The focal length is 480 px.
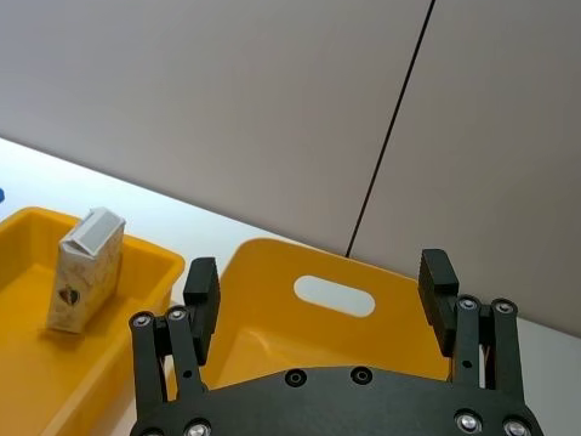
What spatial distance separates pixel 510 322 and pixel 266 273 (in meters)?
0.334

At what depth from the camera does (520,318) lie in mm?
641

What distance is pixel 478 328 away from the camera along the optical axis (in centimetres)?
15.3

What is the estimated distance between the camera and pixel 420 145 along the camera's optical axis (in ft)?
1.817

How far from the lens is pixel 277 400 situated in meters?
0.118

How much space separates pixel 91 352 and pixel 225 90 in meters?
0.329

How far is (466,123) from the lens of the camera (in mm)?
524

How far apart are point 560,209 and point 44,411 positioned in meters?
0.559

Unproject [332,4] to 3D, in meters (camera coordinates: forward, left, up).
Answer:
(0.496, -0.045, 0.228)

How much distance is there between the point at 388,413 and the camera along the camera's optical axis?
0.369 feet

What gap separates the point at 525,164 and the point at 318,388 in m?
0.496

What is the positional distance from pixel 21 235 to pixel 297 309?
0.938 feet

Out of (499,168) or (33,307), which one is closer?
(33,307)

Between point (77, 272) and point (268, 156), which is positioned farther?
point (268, 156)

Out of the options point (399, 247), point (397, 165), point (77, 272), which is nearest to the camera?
point (77, 272)

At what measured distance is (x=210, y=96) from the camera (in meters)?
0.593

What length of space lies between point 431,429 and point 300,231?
1.830 ft

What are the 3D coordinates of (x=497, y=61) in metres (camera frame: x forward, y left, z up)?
(0.478, -0.214, 0.162)

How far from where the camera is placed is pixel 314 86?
55.1cm

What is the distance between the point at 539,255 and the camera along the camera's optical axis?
0.587m

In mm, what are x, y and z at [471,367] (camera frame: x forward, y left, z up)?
(138, -52, -43)

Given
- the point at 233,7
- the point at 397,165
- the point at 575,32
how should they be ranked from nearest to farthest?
the point at 575,32, the point at 233,7, the point at 397,165

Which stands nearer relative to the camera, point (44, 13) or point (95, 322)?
point (95, 322)
